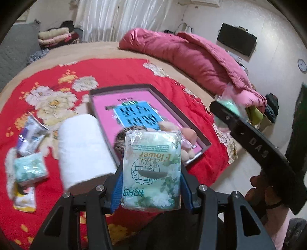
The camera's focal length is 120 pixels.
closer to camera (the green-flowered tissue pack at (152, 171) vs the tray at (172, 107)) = the green-flowered tissue pack
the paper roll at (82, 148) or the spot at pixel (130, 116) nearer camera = the paper roll at (82, 148)
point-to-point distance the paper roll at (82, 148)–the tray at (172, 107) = 0.29 m
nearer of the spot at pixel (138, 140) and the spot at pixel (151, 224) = the spot at pixel (138, 140)
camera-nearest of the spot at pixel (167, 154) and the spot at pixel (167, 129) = the spot at pixel (167, 154)
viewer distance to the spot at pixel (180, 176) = 0.09 m
